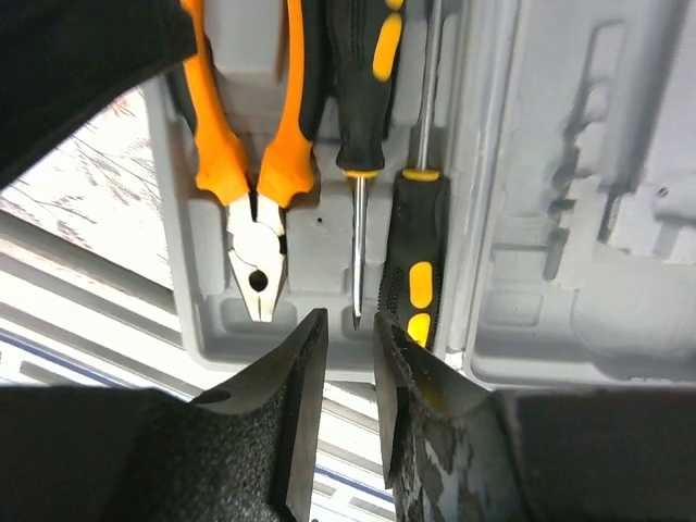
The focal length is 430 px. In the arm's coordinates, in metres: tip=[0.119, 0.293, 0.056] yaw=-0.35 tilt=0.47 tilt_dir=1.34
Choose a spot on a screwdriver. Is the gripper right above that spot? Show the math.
Screwdriver: pixel (363, 26)
Going straight down, the gripper lands at: (355, 277)
Offset right in the image ~ 0.003 m
Offset up in the image ~ 0.093 m
Image right, in the arm's axes = (cos(yaw), sin(yaw)) = (cos(-0.35), sin(-0.35)) = (0.939, -0.343)
Image up, in the arm's axes = (-sin(yaw), cos(yaw)) = (0.343, 0.939)
Move = offset right * image right + offset up * image up = 0.003 * (0.939, -0.343) + 0.093 * (0.343, 0.939) = (0.035, 0.086) m
Target = tip + move = (0.119, 0.293) + (0.035, 0.086) = (0.154, 0.379) m
Distance to move = sqrt(0.035**2 + 0.086**2) = 0.093 m
Lined up (within 0.02 m)? 0.093 >= 0.02, so no
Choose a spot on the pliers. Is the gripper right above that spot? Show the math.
Pliers: pixel (286, 174)
Going straight down, the gripper lands at: (355, 277)
Offset right in the image ~ -0.026 m
Offset up in the image ~ 0.045 m
Image right, in the arm's axes = (cos(yaw), sin(yaw)) = (cos(-0.35), sin(-0.35)) = (0.939, -0.343)
Image up, in the arm's axes = (-sin(yaw), cos(yaw)) = (0.343, 0.939)
Move = offset right * image right + offset up * image up = -0.026 * (0.939, -0.343) + 0.045 * (0.343, 0.939) = (-0.009, 0.051) m
Target = tip + move = (0.119, 0.293) + (-0.009, 0.051) = (0.110, 0.344) m
Distance to move = sqrt((-0.009)**2 + 0.051**2) = 0.052 m
Lined up (within 0.02 m)? 0.052 >= 0.02, so no
